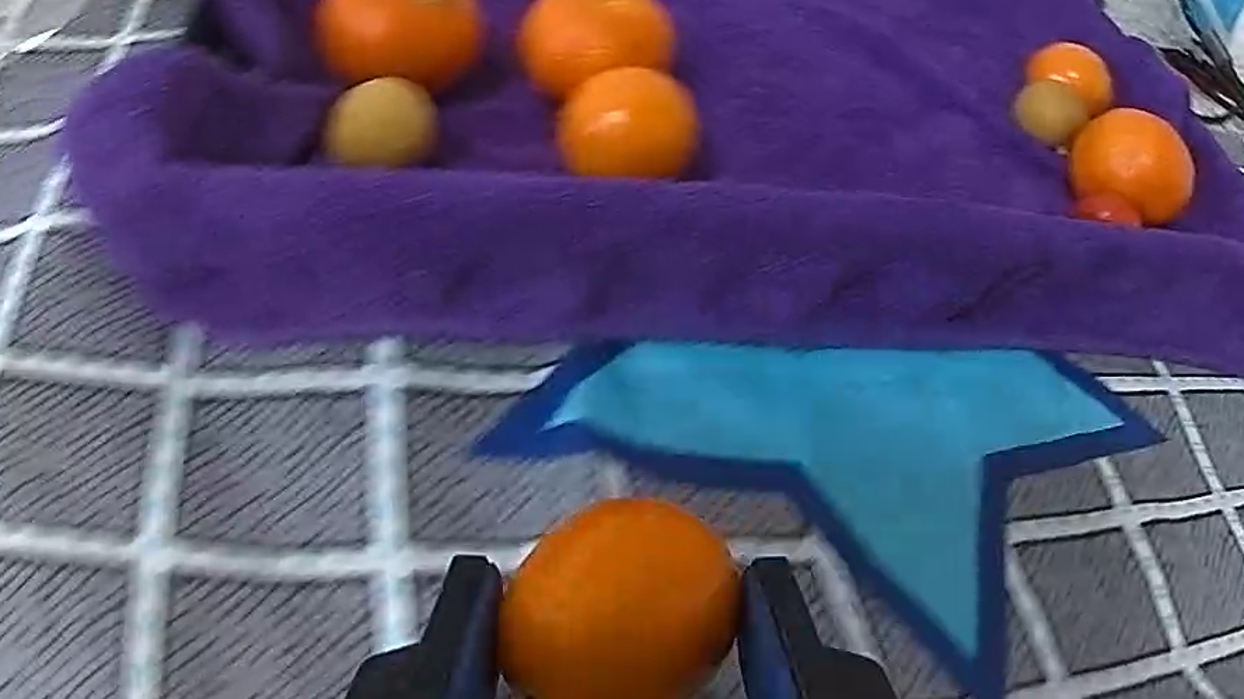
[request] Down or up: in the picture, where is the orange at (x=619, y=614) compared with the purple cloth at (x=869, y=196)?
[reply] Down
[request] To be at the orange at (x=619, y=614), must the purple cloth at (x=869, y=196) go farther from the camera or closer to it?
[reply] Closer
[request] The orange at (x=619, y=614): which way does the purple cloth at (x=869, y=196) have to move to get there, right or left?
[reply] Left
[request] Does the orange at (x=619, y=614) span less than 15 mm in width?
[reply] No
